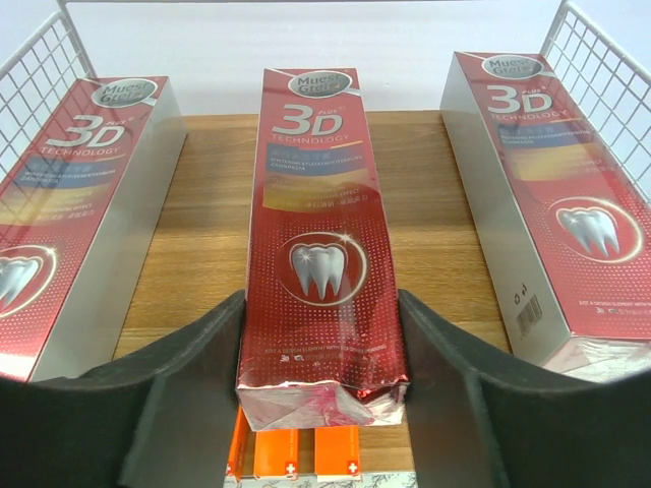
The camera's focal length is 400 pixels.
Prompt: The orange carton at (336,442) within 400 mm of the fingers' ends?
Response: yes

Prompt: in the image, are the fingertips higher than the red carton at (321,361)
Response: yes

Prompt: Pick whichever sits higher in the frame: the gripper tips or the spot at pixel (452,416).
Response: the gripper tips

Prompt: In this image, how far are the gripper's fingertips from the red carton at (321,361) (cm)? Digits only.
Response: 3.4

